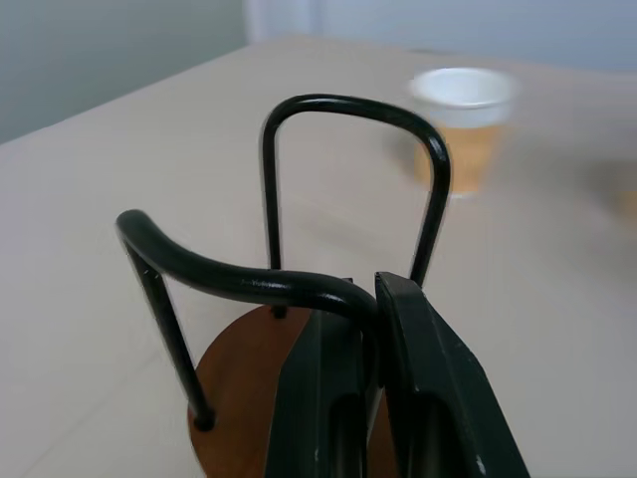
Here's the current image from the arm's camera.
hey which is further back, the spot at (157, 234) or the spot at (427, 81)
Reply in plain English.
That's the spot at (427, 81).
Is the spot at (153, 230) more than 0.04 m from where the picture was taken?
yep
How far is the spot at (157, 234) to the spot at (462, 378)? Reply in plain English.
Looks like 0.060 m.
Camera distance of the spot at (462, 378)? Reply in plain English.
Close to 0.063 m.
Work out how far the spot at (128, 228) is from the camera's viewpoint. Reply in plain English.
The spot at (128, 228) sits about 0.078 m away.
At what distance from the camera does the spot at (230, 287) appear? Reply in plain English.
I'd say 0.066 m.
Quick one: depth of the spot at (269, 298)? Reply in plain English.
Maybe 0.067 m.
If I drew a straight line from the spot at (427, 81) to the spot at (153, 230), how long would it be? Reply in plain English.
Estimated: 0.291 m.
